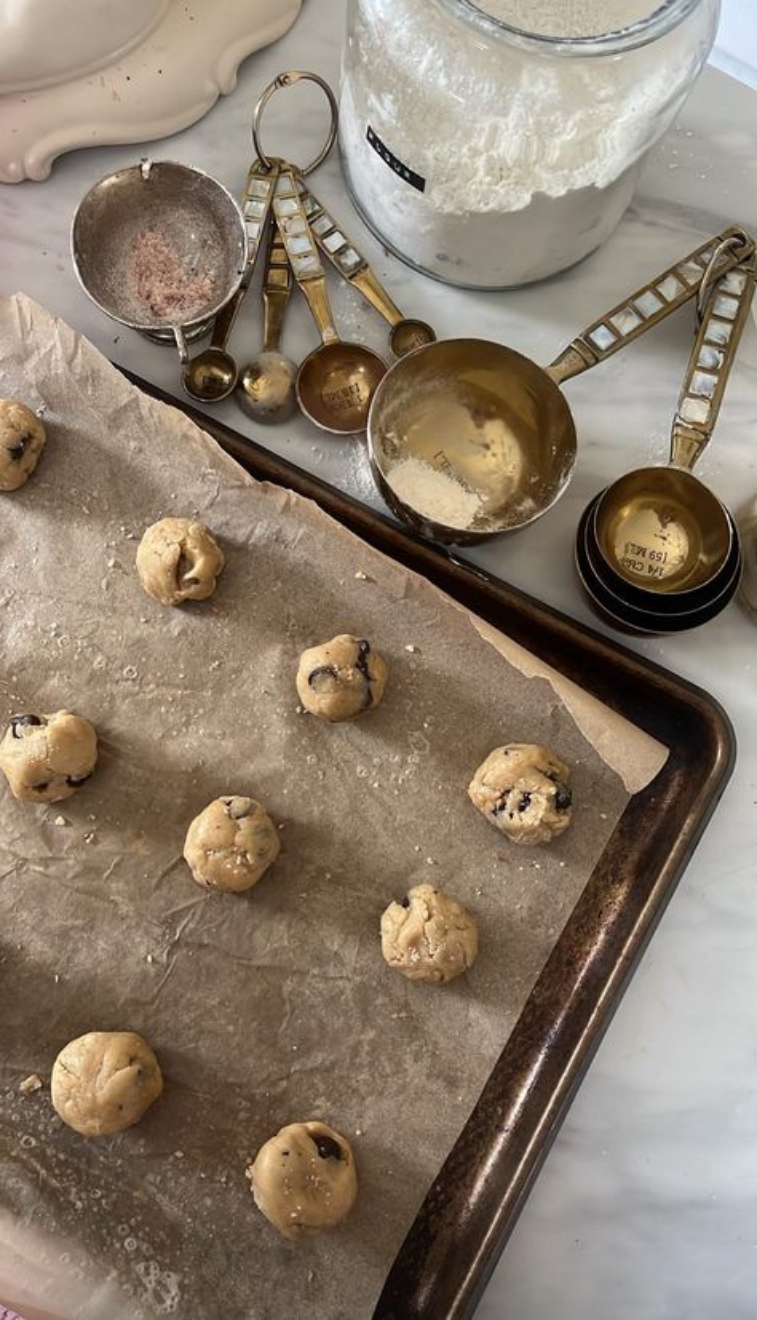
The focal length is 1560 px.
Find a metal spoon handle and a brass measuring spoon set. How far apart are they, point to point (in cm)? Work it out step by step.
Metal spoon handle: at (254, 234), depth ≈ 65.6 cm
Brass measuring spoon set: at (297, 262), depth ≈ 65.5 cm
Offset in the image plane ≈ 2.2 cm
Depth offset = 65.6 - 65.5 = 0.1 cm
Distance = √(offset in the image plane² + depth offset²) = √(2.2² + 0.1²) = 2.2 cm
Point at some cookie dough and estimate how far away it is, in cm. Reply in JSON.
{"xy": [304, 1180], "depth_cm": 56.2}
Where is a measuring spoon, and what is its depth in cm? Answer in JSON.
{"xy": [337, 358], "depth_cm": 65.9}
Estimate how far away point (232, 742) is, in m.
0.612
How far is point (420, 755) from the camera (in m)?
0.614
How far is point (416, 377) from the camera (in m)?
0.640
